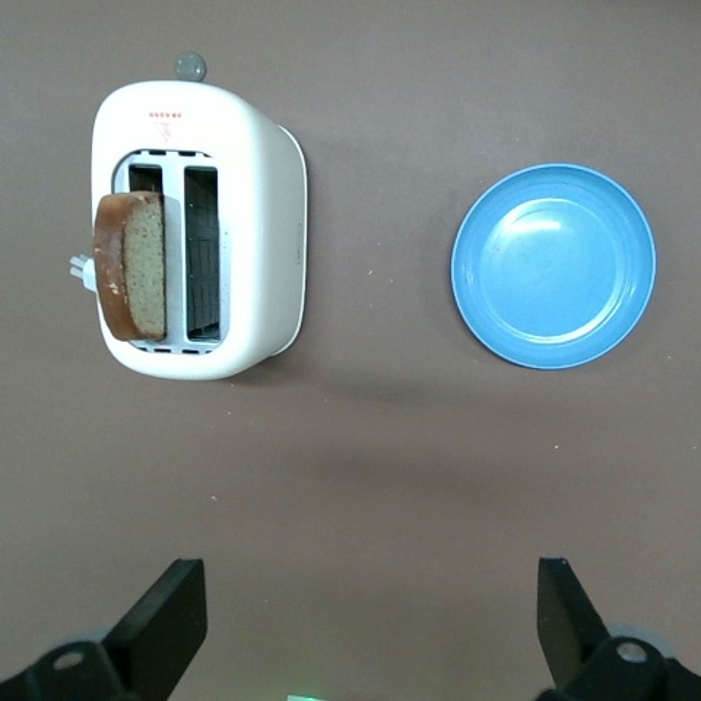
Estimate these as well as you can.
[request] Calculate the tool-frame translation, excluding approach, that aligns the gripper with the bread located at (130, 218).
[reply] The sideways and vertical offset from the gripper's axis to the bread located at (130, 218) is 17.3 cm to the left and 13.5 cm up.
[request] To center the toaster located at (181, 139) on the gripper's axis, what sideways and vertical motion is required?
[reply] Move 15.4 cm to the left and 19.7 cm up.
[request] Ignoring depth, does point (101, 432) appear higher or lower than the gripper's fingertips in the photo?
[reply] In the photo, point (101, 432) appears higher than the gripper's fingertips.
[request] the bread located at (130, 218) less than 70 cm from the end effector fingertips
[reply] Yes
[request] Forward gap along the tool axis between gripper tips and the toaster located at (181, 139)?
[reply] About 25.8 cm.
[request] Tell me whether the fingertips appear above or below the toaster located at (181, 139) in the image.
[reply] The fingertips appear below the toaster located at (181, 139) in the image.
